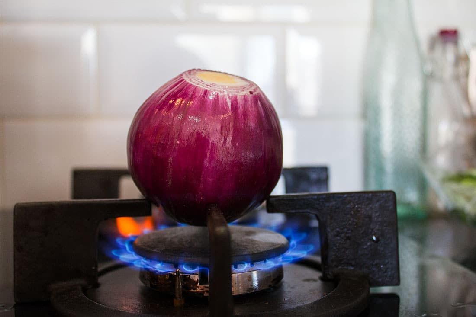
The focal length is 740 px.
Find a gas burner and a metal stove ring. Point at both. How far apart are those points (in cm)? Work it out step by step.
Gas burner: pixel (125, 294), depth: about 36.2 cm
Metal stove ring: pixel (201, 280), depth: about 34.7 cm
Offset in the image plane: about 3.9 cm
Depth offset = 36.2 - 34.7 = 1.5 cm
Straight-line distance = sqrt(offset in the image plane^2 + depth offset^2) = sqrt(3.9^2 + 1.5^2) = 4.2 cm
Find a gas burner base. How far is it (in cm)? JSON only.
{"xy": [256, 303], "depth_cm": 34.4}
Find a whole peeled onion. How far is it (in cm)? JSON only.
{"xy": [205, 146], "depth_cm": 33.7}
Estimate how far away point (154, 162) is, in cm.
34.5
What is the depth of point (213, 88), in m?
0.352
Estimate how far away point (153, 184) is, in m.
0.350
